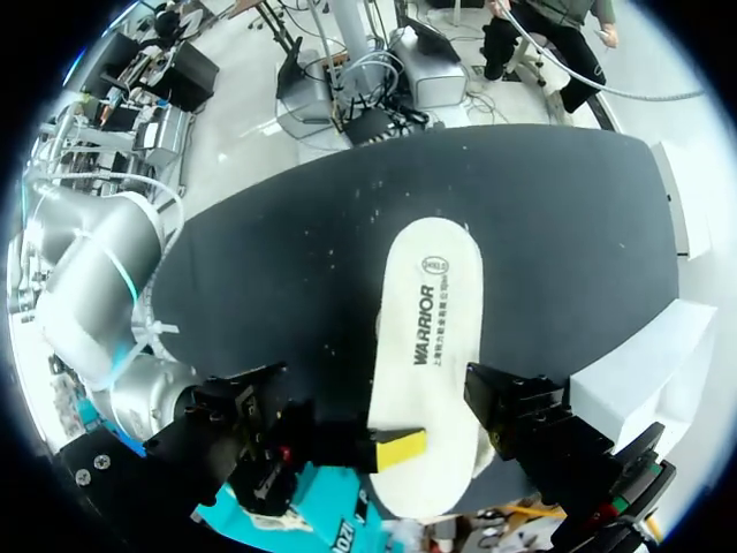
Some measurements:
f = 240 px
Operator: Tell me the distance from the camera to the insole at (426, 334). I need it in cm.
Robot: 15.2 cm.
Operator: Who's farther from the camera here, point (514, 294) or point (274, 154)?
Robot: Point (274, 154).
Operator: farther from camera: point (213, 295) than point (533, 169)?
Robot: Yes.
Operator: What's the depth of point (313, 398) in this frame (cm)?
Robot: 32.5 cm.
Operator: How far back from the lens is point (424, 316) (cm)?
Robot: 15.3 cm.
Operator: Compute the depth of point (352, 475) in camera coordinates. I need it in cm.
Robot: 32.2 cm.
